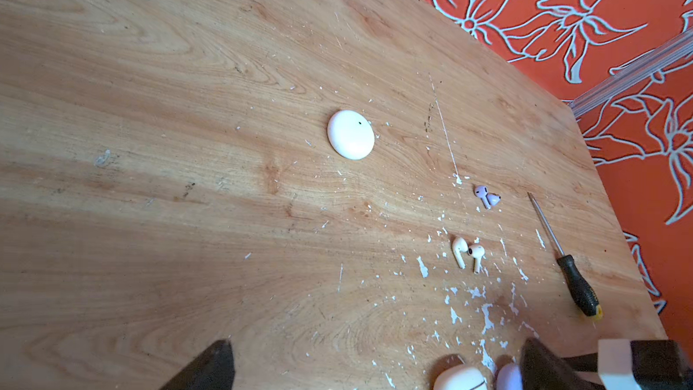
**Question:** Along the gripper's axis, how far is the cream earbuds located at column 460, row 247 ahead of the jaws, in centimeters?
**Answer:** ~20.2cm

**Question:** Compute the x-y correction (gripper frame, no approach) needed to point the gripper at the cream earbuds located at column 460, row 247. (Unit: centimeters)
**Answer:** right 10.0cm, then down 11.6cm

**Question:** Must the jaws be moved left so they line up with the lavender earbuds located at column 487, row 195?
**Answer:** no

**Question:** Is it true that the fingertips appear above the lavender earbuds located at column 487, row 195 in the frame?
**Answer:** no

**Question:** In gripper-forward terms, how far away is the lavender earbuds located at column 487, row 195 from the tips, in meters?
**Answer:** ~0.295m

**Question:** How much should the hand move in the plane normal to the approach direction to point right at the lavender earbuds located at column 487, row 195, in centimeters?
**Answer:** right 16.1cm, then down 10.5cm

